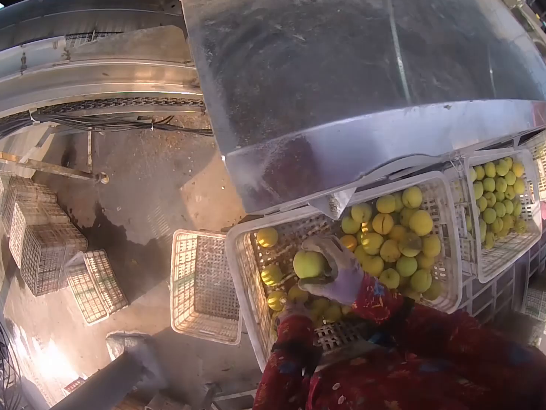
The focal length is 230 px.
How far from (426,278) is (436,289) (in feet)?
0.30

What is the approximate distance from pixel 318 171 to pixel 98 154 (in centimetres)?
211.3

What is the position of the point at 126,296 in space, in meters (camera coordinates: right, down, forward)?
(-1.218, 0.744, 1.506)

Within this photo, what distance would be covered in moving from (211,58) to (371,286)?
37.7cm

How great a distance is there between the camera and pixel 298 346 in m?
0.39

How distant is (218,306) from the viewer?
1.21 metres

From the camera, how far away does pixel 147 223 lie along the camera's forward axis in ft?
4.78

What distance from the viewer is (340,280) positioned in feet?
1.13

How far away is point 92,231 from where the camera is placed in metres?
1.55

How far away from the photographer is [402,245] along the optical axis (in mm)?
479

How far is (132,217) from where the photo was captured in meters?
1.48

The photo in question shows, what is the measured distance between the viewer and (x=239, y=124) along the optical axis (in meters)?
0.13

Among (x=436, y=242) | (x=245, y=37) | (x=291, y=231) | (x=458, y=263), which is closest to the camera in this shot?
(x=245, y=37)

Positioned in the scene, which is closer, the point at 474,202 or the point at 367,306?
the point at 367,306

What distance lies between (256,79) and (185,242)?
3.504 ft

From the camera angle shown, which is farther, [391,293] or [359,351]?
[359,351]

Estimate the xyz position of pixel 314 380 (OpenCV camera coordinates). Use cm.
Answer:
(9.1, 37.2, 37.6)

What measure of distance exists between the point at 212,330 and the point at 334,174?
1.15 metres

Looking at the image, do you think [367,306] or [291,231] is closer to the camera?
[367,306]

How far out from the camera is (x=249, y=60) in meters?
0.13

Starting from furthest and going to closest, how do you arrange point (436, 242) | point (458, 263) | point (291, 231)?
1. point (291, 231)
2. point (436, 242)
3. point (458, 263)

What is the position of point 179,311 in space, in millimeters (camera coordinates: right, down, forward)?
(-490, 551, 1027)

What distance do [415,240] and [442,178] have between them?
161mm
